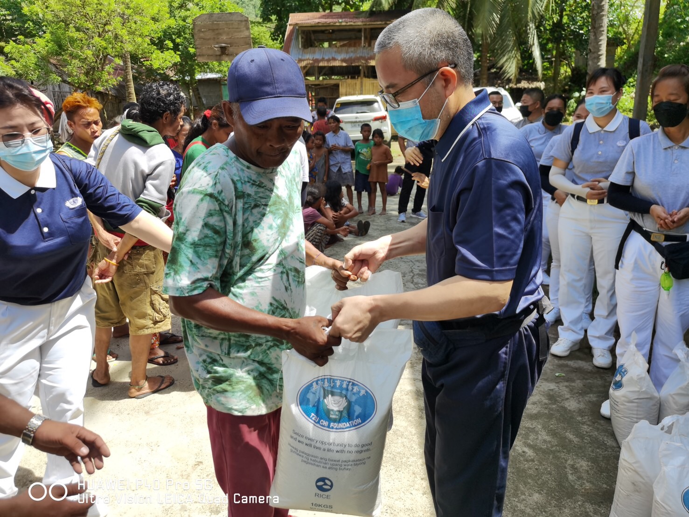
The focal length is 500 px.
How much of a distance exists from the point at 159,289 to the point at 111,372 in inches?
34.5

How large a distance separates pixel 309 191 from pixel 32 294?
4.30 metres

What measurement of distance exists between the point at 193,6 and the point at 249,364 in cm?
3000

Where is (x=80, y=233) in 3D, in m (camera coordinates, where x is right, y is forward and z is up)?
(-1.19, 2.26, 0.11)

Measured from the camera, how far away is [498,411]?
1643 millimetres

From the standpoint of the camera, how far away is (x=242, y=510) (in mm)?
1748

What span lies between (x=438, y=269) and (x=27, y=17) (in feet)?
84.9

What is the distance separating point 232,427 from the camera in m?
1.67

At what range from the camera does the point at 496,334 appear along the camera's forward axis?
1604 millimetres

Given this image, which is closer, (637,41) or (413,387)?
(413,387)

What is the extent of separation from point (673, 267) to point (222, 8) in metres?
28.8

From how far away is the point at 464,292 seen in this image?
1397 millimetres

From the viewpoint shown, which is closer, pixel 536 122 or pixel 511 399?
pixel 511 399

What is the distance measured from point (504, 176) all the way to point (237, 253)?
83 cm

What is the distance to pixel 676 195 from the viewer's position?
2.87m

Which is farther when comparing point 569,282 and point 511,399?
point 569,282

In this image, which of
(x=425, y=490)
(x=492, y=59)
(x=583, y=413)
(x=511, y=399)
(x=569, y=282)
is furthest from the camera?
(x=492, y=59)

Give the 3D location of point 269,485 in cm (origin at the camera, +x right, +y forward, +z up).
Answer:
(-26, 176, -80)

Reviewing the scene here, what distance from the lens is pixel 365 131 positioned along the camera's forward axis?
9531 mm

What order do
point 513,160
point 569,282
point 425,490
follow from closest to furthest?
point 513,160, point 425,490, point 569,282

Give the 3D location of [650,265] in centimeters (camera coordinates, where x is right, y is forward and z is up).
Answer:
(183, 300, -4)

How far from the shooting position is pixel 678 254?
2765 millimetres

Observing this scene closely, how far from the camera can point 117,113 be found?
2583cm
